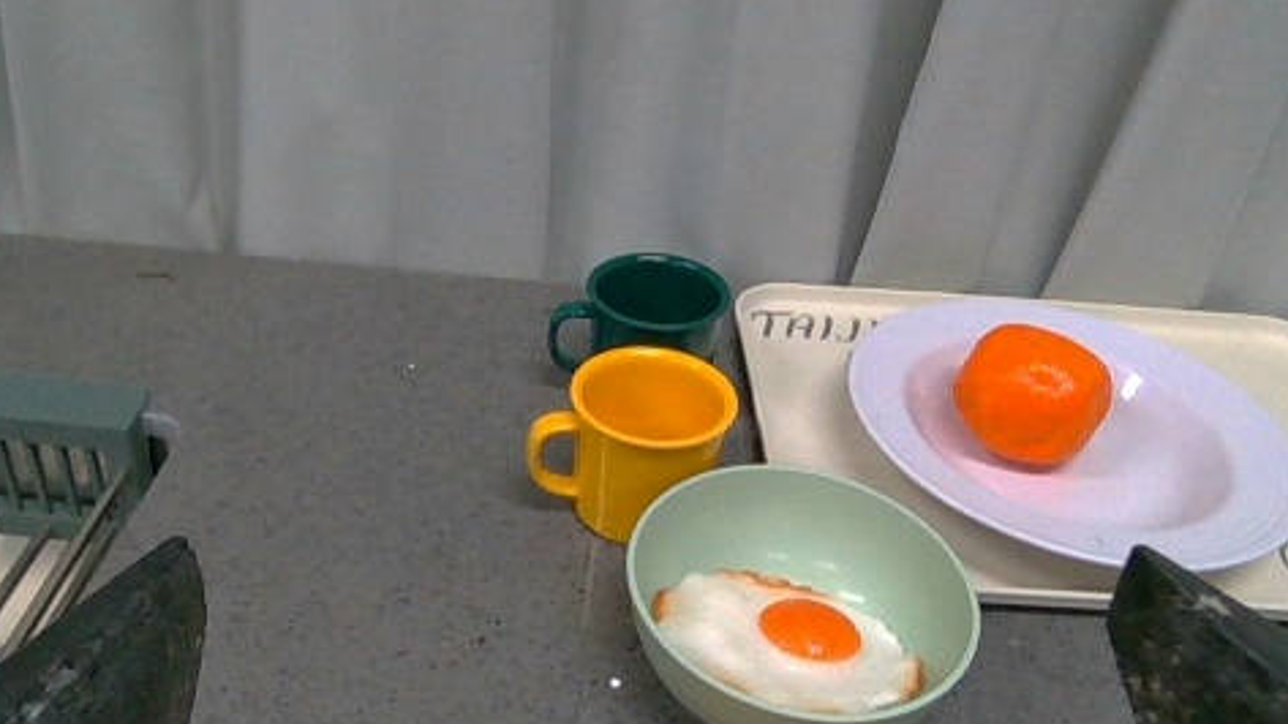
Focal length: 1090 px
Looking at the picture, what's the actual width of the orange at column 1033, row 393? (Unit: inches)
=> 2.9 inches
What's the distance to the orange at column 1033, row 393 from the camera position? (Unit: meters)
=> 0.541 meters
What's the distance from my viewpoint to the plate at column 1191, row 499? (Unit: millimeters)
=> 558 millimeters
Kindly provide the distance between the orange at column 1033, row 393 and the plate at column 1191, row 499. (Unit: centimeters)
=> 10.7 centimeters
